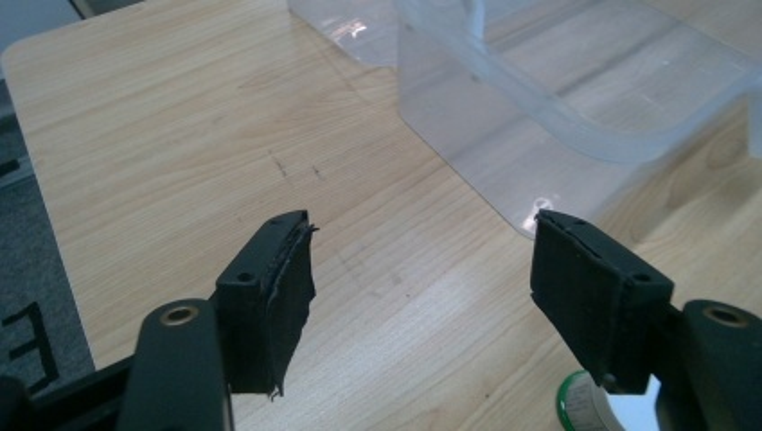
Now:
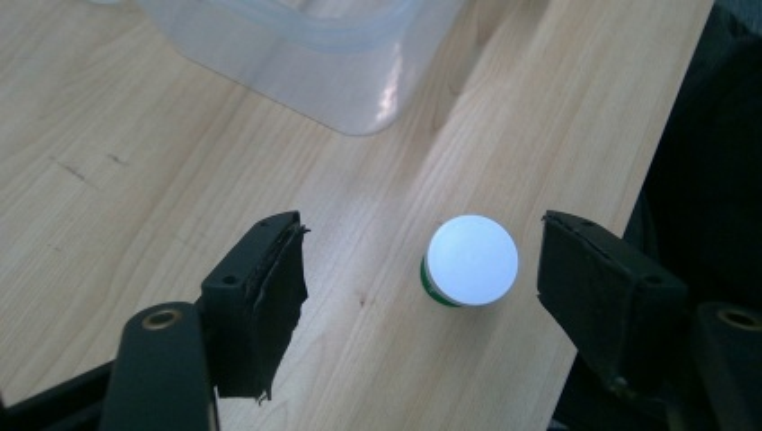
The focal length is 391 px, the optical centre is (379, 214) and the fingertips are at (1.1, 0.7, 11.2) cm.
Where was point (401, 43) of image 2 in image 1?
[631, 172]
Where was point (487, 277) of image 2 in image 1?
out of view
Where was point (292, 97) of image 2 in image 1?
[482, 183]
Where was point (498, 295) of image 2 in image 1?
out of view
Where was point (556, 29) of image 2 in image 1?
[753, 224]
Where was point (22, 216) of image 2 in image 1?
[227, 183]
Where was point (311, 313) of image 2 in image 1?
[425, 387]
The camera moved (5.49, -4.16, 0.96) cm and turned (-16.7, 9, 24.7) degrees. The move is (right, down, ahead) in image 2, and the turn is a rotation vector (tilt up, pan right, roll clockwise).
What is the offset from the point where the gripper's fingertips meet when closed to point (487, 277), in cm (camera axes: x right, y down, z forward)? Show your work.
Match in image 1: out of view, so can't triangulate
Depth ≈ 16.9 cm
Right of the camera = (x - centre x) × depth / focal length = (487 - 379) × 16.9 / 391 = 4.7 cm
Down from the camera = (y - centre y) × depth / focal length = (277 - 214) × 16.9 / 391 = 2.7 cm
From the fingertips = (right, down, depth) - fingertips = (4.7, 2.7, 16.9) - (1.1, 0.7, 11.2) = (3.6, 2.0, 5.7) cm
Is that point where the fingertips would close? no
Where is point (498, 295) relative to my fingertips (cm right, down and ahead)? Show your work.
Match in image 1: out of view, so can't triangulate
Depth ≈ 16.7 cm
Right of the camera = (x - centre x) × depth / focal length = (498 - 379) × 16.7 / 391 = 5.1 cm
Down from the camera = (y - centre y) × depth / focal length = (295 - 214) × 16.7 / 391 = 3.5 cm
From the fingertips = (right, down, depth) - fingertips = (5.1, 3.5, 16.7) - (1.1, 0.7, 11.2) = (4.0, 2.8, 5.5) cm
Is that point where the fingertips would close? no
